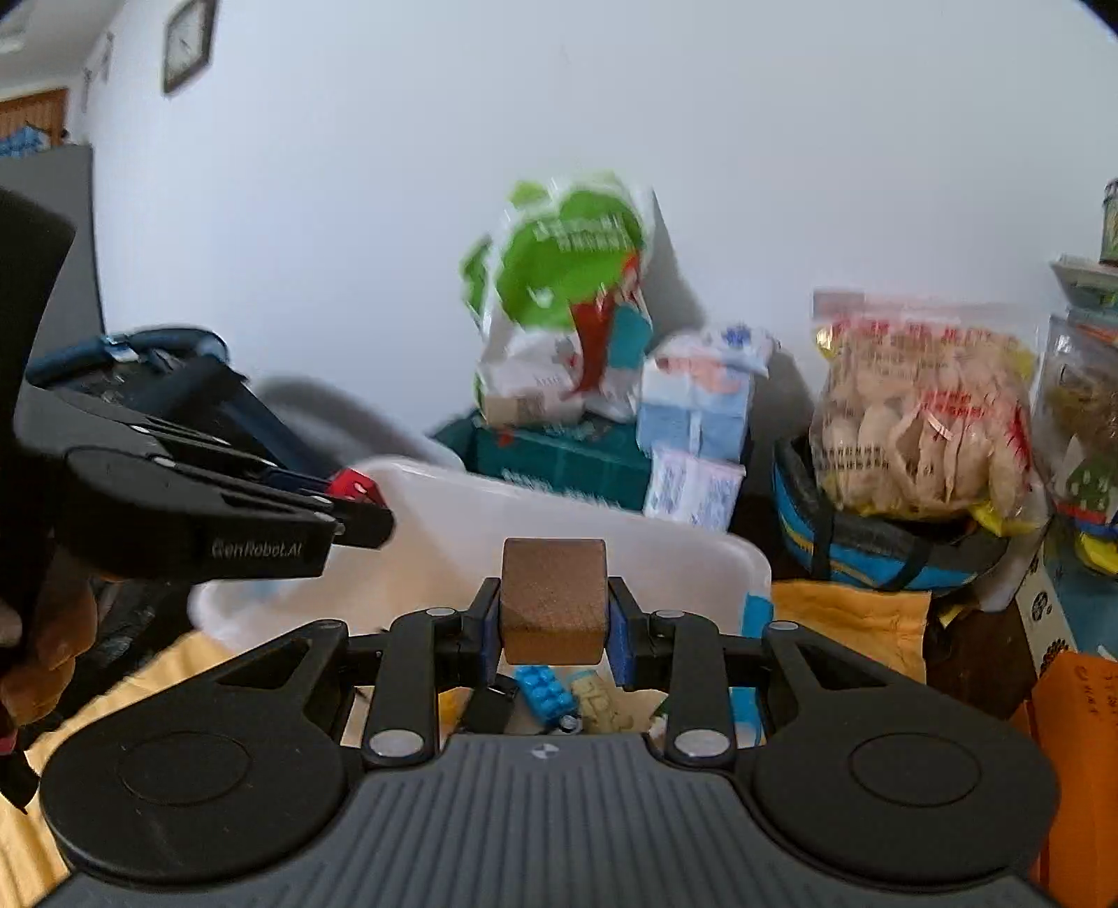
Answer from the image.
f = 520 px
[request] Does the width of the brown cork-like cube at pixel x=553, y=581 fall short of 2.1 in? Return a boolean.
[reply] True
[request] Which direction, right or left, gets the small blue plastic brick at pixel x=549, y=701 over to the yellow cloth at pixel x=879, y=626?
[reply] right
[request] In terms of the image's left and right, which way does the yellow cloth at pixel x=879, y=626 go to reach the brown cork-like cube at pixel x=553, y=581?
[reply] left
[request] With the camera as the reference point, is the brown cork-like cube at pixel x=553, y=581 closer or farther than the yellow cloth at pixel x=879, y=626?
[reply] closer
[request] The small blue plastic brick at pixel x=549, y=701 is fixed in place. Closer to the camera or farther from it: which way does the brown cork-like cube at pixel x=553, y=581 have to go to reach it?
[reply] farther
